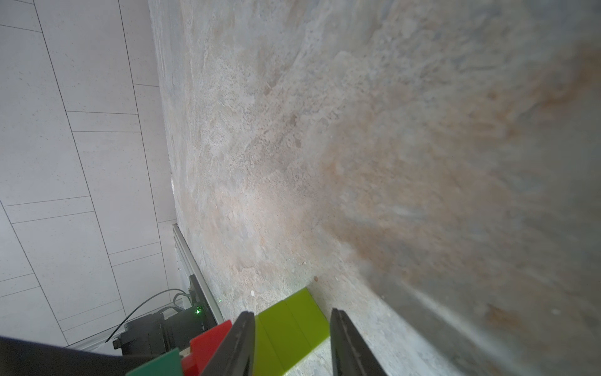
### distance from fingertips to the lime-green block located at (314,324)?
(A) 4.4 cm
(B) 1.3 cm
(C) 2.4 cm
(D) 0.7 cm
(A)

